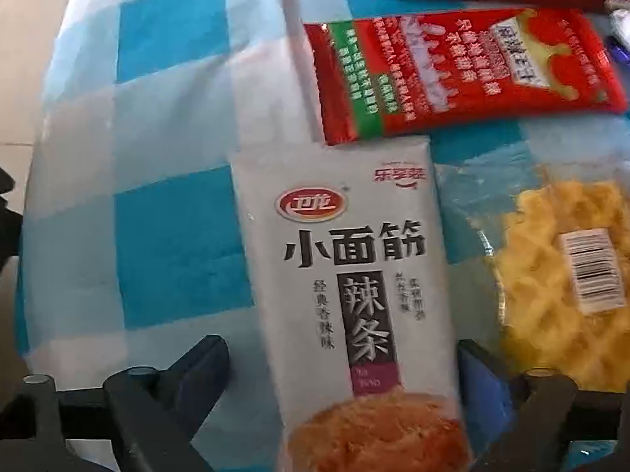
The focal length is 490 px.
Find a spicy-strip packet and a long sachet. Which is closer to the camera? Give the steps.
Spicy-strip packet: pixel (358, 291), depth ~ 14.2 cm
Long sachet: pixel (461, 73), depth ~ 17.8 cm
Depths: 14.2 < 17.8
Closer: spicy-strip packet
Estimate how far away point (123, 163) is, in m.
0.180
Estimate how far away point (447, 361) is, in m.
0.135
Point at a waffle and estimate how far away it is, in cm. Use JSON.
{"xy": [590, 272], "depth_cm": 13.5}
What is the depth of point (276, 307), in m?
0.140
